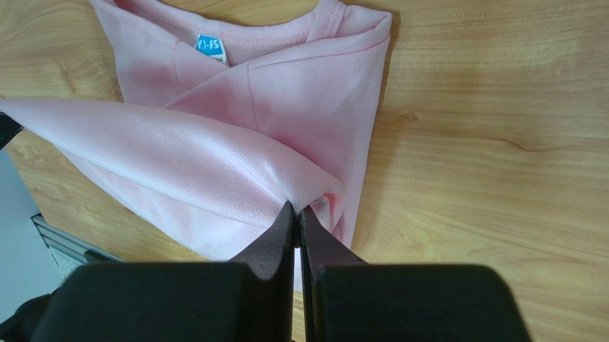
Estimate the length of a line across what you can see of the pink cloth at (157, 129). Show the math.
Actual size ~ 22.5 cm
Endpoints: (29, 129), (371, 129)
Apparent size = 371 - 29 = 342 px
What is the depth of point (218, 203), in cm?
16.3
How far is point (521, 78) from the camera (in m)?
0.141
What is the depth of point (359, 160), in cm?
19.1
